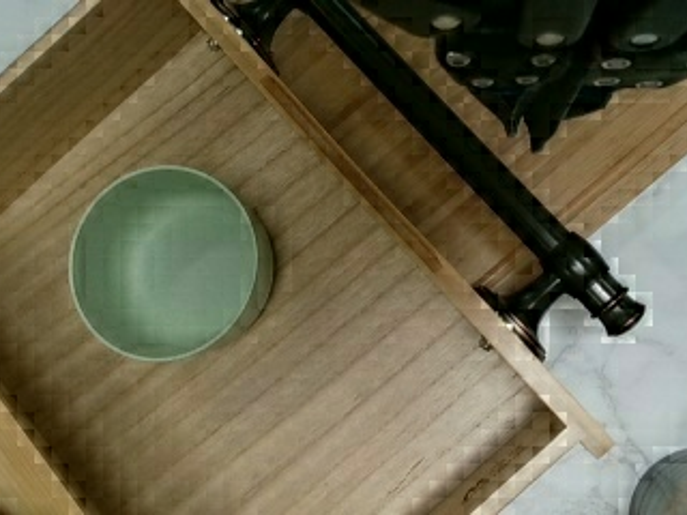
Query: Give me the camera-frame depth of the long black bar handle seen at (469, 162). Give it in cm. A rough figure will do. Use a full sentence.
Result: The depth of the long black bar handle seen at (469, 162) is 36 centimetres.
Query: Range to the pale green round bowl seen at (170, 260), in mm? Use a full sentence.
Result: The pale green round bowl seen at (170, 260) is at a depth of 442 millimetres.
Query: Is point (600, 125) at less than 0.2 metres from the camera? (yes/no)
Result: No.
